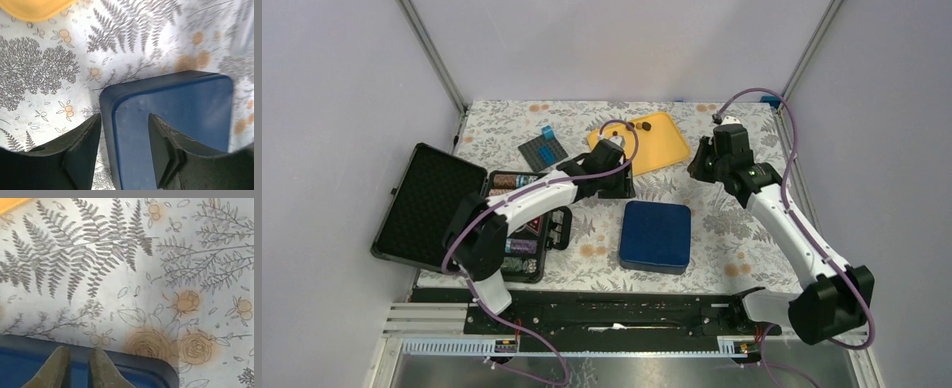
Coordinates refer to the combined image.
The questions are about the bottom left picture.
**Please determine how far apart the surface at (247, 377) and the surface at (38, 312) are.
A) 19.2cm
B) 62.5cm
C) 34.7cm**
A

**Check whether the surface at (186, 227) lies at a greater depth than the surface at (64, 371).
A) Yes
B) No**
A

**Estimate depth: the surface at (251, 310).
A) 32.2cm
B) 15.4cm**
A

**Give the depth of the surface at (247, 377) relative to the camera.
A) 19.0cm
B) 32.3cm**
B

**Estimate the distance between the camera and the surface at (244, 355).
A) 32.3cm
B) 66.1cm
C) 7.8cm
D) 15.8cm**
A

